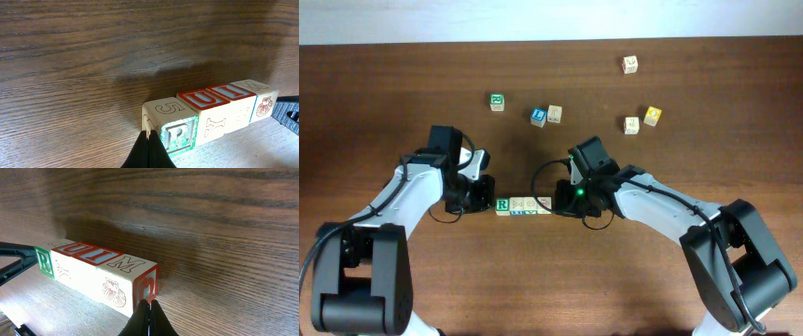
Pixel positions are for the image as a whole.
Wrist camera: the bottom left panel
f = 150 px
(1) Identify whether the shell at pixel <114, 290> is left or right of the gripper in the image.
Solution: Left.
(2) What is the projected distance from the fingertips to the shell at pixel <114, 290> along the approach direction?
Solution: Roughly 0.5cm.
